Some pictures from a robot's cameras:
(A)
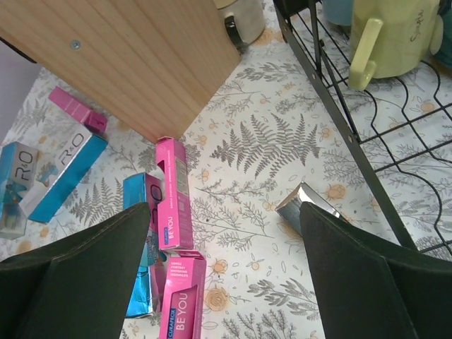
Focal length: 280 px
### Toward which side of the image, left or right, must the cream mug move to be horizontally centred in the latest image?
left

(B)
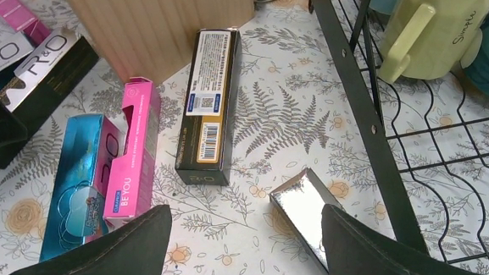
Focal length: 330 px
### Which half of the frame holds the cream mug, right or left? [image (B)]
right

